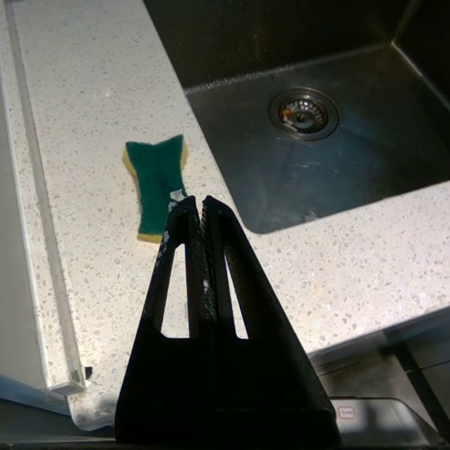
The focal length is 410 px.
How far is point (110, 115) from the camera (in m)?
0.404
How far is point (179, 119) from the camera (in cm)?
39.8
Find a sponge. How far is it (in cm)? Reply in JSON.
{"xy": [154, 161], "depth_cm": 36.0}
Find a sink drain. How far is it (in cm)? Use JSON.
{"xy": [304, 116], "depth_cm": 69.4}
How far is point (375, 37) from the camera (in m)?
0.733
